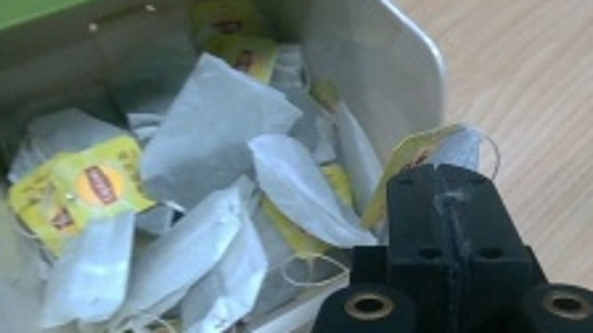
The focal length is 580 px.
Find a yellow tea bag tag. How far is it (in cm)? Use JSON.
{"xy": [83, 188], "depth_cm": 20.0}
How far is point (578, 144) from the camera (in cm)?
29.3
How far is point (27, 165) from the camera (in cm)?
20.1
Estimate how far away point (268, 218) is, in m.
0.206
